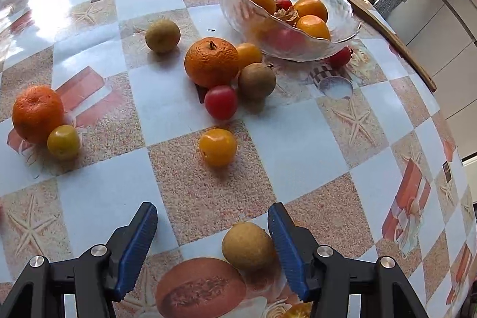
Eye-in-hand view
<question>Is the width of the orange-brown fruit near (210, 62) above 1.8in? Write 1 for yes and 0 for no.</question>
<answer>0</answer>
